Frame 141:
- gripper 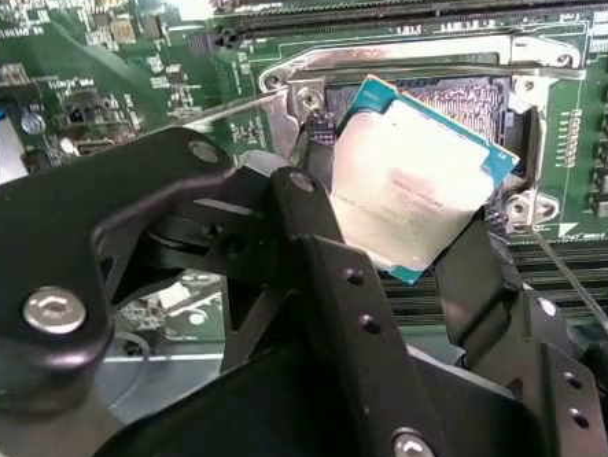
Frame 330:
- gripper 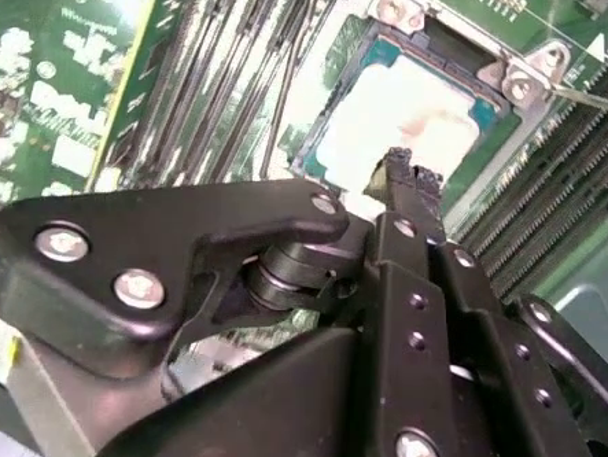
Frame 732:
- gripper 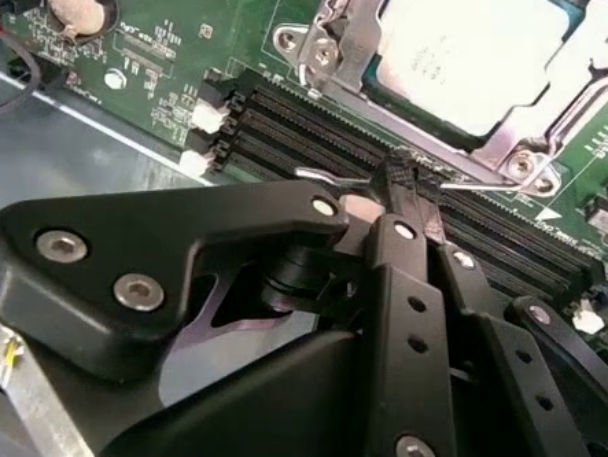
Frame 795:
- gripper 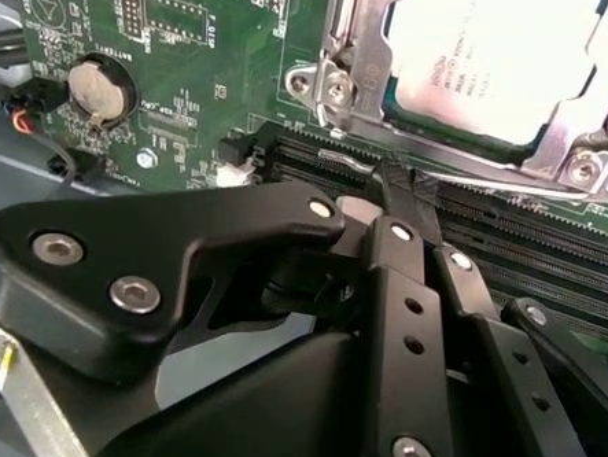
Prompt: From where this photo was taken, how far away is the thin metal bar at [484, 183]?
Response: Maybe 0.155 m.

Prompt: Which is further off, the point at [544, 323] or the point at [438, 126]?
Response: The point at [438, 126] is deeper.

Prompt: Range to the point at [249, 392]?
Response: Close to 0.071 m.

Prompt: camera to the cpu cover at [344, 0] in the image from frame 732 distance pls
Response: Estimated at 0.150 m.

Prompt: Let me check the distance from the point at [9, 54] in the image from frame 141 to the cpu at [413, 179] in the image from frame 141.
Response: I get 0.141 m.

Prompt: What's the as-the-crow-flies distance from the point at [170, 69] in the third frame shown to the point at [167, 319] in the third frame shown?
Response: About 0.139 m.

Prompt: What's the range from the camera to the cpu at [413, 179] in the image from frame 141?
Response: Its depth is about 0.141 m.

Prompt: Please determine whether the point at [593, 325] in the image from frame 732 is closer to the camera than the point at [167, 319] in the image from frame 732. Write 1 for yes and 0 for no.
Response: 0

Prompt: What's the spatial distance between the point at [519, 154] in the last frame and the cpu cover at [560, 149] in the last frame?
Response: About 0.011 m, straight-line.

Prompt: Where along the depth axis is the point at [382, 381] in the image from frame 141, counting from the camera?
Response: Approximately 0.068 m.

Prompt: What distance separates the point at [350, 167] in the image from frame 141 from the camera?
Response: Roughly 0.141 m.

